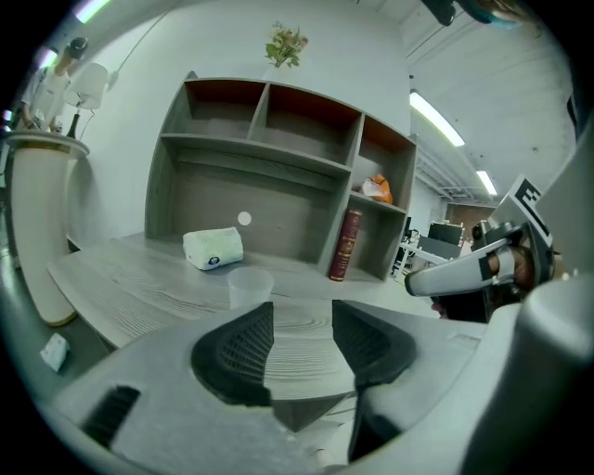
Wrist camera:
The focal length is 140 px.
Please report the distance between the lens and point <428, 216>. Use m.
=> I'd estimate 3.355 m.
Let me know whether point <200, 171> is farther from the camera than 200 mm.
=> yes
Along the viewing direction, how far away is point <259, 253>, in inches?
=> Its depth is about 20.0 in.
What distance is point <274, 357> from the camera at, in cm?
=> 14.8 cm, roughly.
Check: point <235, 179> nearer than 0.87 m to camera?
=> yes
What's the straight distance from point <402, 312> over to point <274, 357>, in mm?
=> Around 341 mm, point to point.
